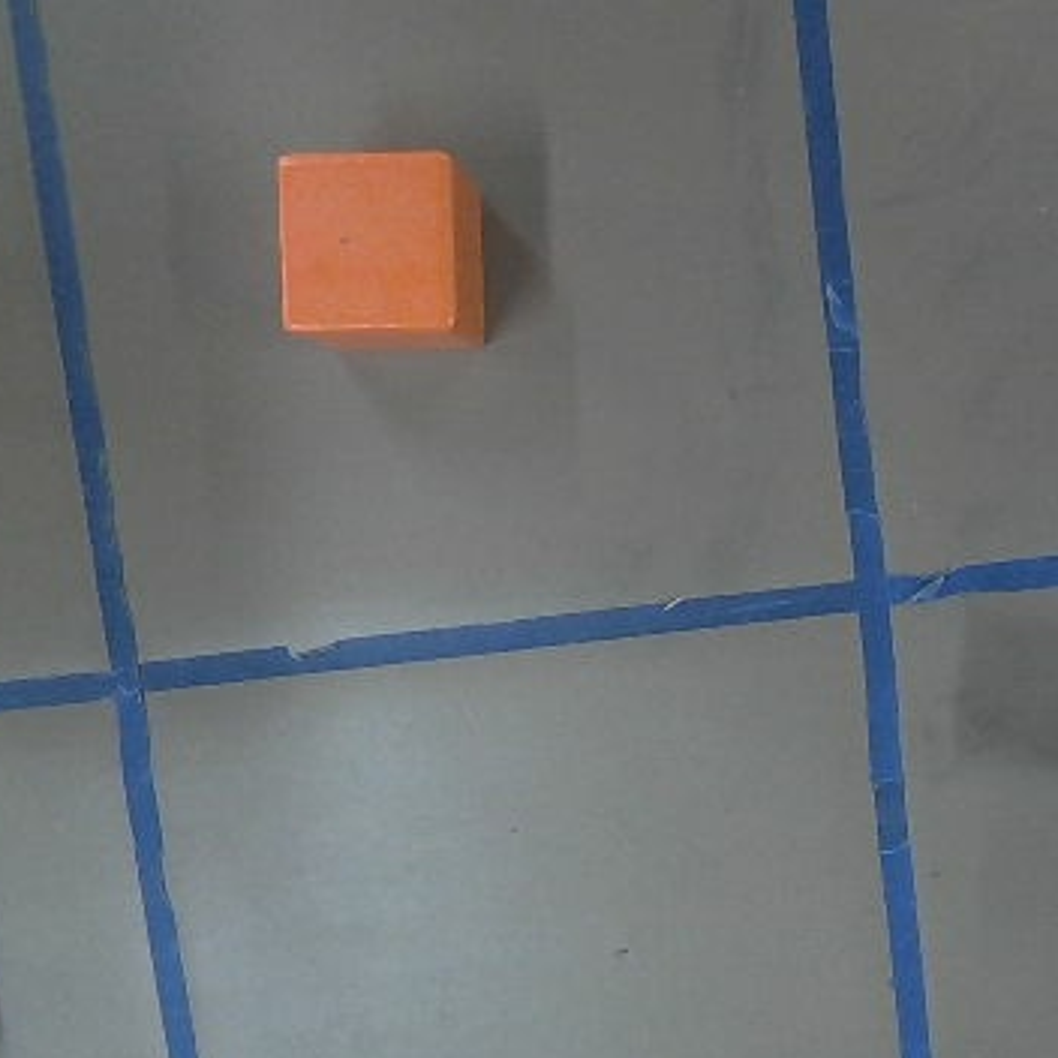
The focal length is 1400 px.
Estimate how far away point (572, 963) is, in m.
0.466
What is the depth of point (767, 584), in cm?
44.8
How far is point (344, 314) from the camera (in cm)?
39.3
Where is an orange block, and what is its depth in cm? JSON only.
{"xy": [380, 223], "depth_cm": 38.9}
